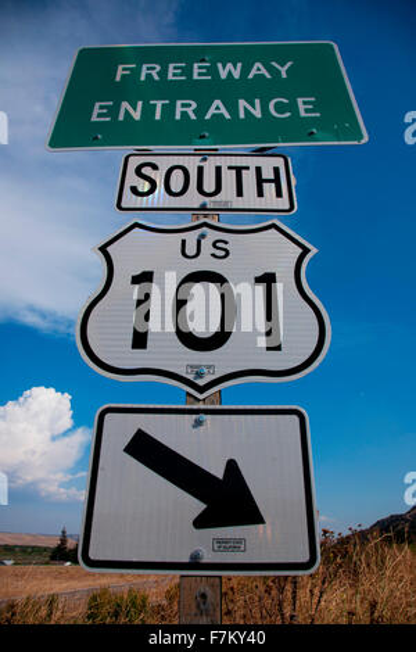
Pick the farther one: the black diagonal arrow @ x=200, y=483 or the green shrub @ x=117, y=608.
I'd go with the green shrub.

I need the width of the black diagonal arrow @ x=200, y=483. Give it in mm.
It's about 210 millimeters across.

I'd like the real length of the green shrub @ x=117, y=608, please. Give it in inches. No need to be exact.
About 31 inches.

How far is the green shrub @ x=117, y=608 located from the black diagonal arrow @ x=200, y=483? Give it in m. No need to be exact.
Roughly 5.18 meters.

